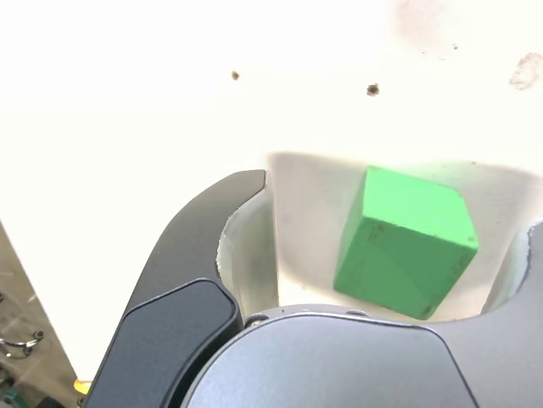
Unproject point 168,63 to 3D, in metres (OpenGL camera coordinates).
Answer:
(-0.046, 0.065, -0.152)

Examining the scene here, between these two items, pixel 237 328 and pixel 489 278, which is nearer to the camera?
pixel 237 328

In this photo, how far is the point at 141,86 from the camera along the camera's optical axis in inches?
6.40

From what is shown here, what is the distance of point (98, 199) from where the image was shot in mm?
215

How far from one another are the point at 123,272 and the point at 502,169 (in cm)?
24.4

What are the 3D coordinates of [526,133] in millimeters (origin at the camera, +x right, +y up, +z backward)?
(95, 26, -121)

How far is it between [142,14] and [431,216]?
5.78 inches

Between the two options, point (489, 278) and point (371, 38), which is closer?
point (371, 38)

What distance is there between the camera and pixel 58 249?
0.852ft

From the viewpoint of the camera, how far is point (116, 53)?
158 millimetres

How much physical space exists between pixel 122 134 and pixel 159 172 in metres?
0.029

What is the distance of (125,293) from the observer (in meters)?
0.262

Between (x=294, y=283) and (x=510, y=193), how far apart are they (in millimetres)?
117

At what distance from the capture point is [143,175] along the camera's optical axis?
0.192 metres

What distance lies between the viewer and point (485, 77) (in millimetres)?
117

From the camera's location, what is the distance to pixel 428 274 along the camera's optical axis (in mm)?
120

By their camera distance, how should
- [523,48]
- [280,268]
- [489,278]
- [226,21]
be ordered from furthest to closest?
[280,268]
[489,278]
[226,21]
[523,48]

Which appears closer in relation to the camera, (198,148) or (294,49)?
(294,49)

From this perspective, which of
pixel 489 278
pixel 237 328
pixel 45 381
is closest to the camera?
pixel 237 328

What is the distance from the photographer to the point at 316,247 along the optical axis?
0.589ft

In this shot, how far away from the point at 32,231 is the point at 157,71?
187mm

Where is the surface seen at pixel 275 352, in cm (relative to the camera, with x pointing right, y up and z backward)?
(0.1, -2.5, -5.6)
